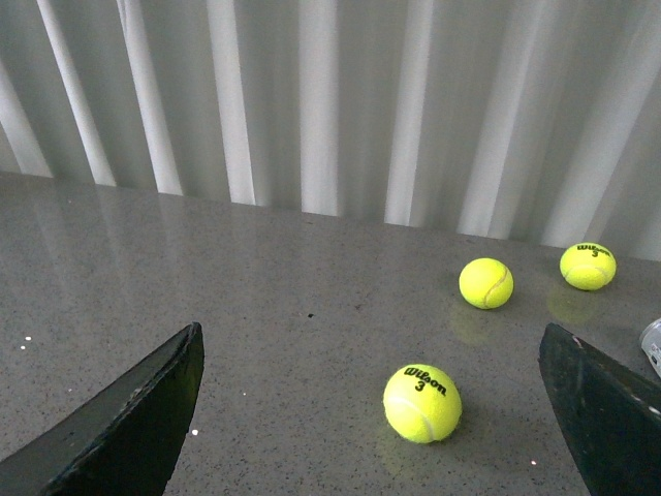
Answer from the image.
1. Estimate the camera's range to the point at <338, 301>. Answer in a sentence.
The distance between the lens and the point at <338, 301> is 55.3 cm.
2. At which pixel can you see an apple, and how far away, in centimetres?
I'd need a view that shows the apple, and this one doesn't.
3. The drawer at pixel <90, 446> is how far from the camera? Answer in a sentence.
The camera can't see the drawer from here.
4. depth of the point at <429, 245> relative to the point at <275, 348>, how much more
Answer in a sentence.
How much farther the point at <429, 245> is than the point at <275, 348> from the camera: 21.7 cm.
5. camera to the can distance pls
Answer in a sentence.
The depth of the can is 45.3 cm.
